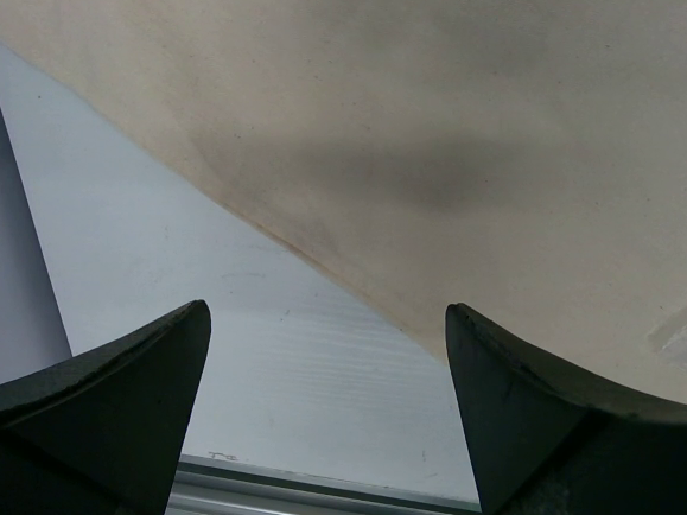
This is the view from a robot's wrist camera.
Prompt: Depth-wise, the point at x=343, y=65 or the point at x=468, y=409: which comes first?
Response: The point at x=468, y=409

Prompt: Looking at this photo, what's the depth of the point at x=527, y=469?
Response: 83 mm

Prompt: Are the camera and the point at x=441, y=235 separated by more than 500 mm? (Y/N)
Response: N

